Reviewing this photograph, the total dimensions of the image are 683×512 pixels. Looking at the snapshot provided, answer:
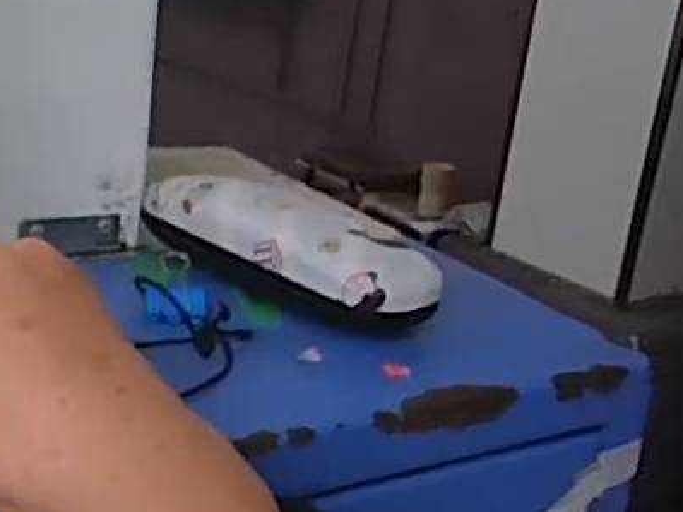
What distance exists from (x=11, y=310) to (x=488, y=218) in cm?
271.7

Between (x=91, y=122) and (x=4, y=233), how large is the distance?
6.5 cm

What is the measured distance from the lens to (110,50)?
49.0cm

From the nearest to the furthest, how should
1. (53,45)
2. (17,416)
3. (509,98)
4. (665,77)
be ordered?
(17,416) → (53,45) → (665,77) → (509,98)

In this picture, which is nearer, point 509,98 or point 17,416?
point 17,416

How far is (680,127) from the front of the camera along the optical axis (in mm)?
2547

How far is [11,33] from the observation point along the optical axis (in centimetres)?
47.2

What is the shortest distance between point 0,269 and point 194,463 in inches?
2.97

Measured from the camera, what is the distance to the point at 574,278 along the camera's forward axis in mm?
2756

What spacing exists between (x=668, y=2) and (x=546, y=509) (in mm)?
2181

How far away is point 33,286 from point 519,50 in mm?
2664

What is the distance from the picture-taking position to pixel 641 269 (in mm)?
2646

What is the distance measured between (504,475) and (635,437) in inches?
2.65

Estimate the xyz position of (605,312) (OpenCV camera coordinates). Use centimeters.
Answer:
(64.4, 13.8, 267.7)

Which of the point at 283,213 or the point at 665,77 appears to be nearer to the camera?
the point at 283,213

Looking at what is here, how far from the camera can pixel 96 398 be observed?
0.285 m

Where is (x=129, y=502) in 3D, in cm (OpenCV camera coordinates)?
(-5.6, 6.5, 28.3)

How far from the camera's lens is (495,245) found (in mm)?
2950

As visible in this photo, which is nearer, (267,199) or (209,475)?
(209,475)

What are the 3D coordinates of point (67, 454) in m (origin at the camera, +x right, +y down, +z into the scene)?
(-0.071, 0.051, 0.278)

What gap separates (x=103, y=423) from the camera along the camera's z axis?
0.282 meters

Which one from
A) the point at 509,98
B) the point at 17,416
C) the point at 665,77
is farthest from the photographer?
the point at 509,98

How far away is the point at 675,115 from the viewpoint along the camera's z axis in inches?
100.09
